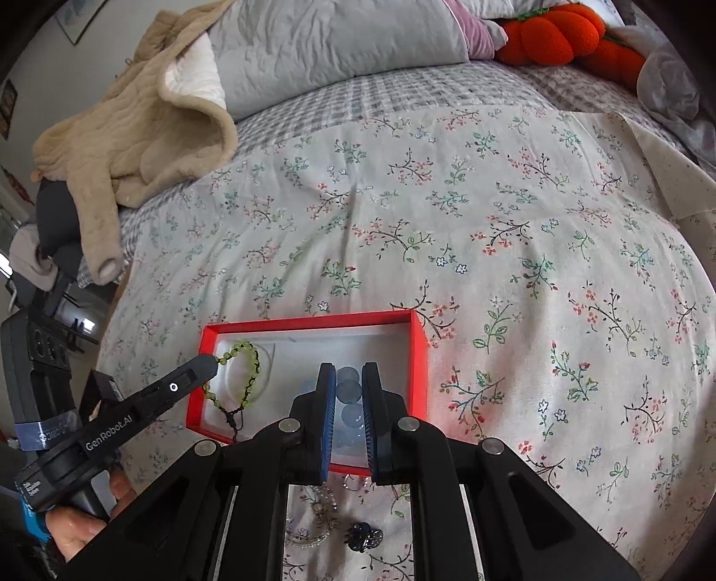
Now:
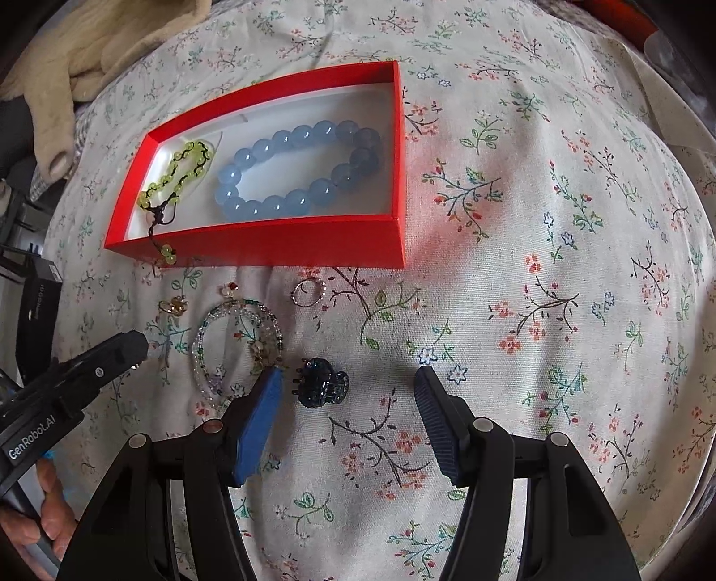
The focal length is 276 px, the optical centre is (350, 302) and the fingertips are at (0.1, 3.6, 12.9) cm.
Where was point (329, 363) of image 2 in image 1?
[369, 525]
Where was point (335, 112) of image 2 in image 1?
[365, 354]
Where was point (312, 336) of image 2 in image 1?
[357, 507]
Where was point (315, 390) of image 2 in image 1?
[359, 543]
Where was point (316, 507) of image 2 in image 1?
out of view
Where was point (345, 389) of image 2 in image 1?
[380, 539]
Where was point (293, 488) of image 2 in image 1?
out of view
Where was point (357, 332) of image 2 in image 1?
[389, 507]
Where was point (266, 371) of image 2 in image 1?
[324, 523]
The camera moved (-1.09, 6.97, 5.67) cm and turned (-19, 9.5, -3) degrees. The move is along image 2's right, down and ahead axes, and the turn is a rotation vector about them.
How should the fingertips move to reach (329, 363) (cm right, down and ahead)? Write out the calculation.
Match in image 1: (369, 525)
Lens distortion: too large to triangulate
Estimated depth ≈ 13.1 cm
Right of the camera = (x − centre x) × depth / focal length = (329 − 350) × 13.1 / 276 = -1.0 cm
Down from the camera = (y − centre y) × depth / focal length = (363 − 302) × 13.1 / 276 = 2.9 cm
From the fingertips = (right, down, depth) − fingertips = (-1.0, 2.9, 13.1) − (0.1, 3.6, 12.9) = (-1.1, -0.7, 0.2) cm
Between the fingers? yes
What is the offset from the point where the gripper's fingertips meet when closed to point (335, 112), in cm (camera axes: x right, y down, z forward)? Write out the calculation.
Match in image 1: (365, 354)
Lens distortion: too large to triangulate
Estimated depth ≈ 11.2 cm
Right of the camera ≈ -0.7 cm
Down from the camera ≈ -9.3 cm
From the fingertips = (right, down, depth) − fingertips = (-0.7, -9.3, 11.2) − (0.1, 3.6, 12.9) = (-0.8, -12.9, -1.7) cm
Between the fingers? no
